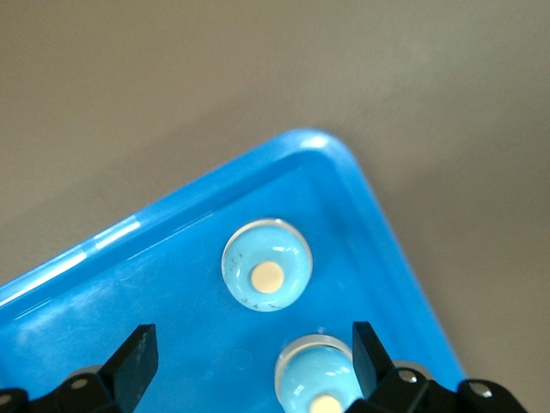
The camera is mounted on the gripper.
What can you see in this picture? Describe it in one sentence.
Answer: A bright blue tray on a plain grey-brown surface holds two round, pale blue objects with cream-coloured centres, and black gripper fingers reach in from the bottom edge.
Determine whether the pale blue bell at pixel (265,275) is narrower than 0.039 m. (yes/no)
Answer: no
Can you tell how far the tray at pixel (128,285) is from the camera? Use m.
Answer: ~0.248 m
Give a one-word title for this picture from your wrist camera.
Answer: Tray
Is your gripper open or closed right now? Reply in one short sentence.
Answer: The gripper is open.
